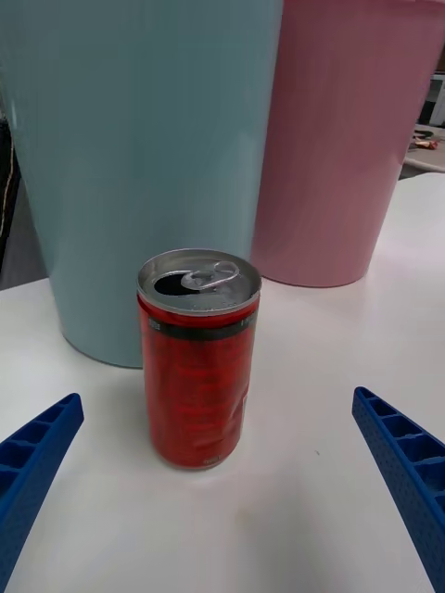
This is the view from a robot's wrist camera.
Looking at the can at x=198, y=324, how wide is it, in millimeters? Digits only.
48

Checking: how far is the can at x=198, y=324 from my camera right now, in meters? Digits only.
0.136

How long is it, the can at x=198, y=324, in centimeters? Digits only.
11.0

